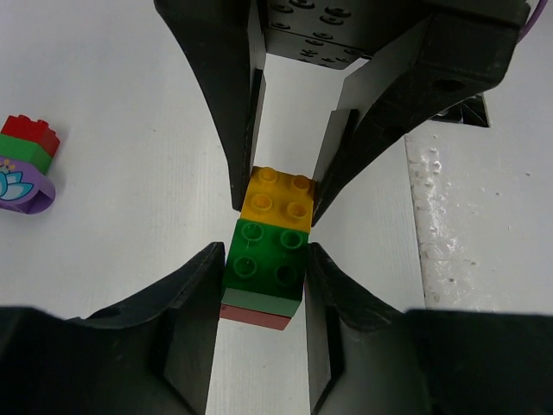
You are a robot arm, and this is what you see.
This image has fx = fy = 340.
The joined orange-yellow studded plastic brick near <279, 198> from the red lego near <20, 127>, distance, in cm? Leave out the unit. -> 26.8
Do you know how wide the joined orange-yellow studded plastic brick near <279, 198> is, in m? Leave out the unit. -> 0.031
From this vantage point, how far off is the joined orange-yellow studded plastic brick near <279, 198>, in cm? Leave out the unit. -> 15.3
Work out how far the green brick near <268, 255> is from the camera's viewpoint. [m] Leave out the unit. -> 0.136
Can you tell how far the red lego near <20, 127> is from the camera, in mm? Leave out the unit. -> 289
